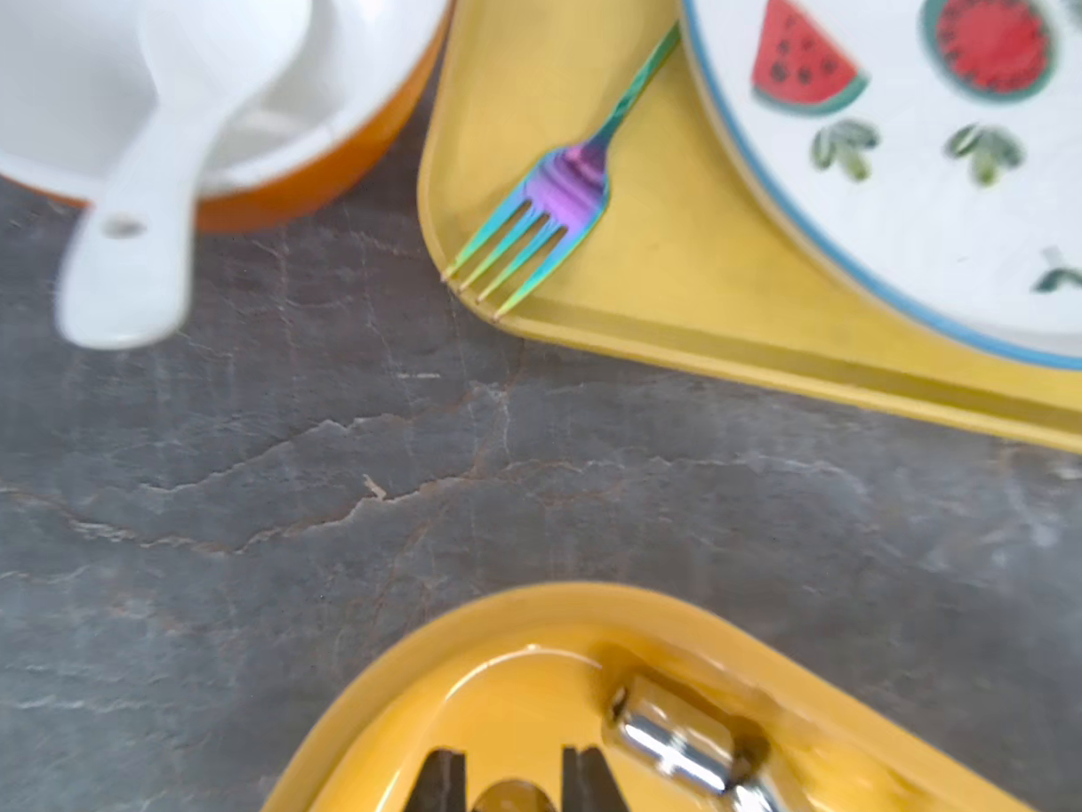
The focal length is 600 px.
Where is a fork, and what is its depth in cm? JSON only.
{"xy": [560, 198], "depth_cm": 16.5}
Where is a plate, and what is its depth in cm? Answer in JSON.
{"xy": [1041, 102], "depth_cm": 17.3}
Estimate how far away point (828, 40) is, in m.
0.172
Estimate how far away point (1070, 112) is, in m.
0.173
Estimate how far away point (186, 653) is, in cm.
14.8
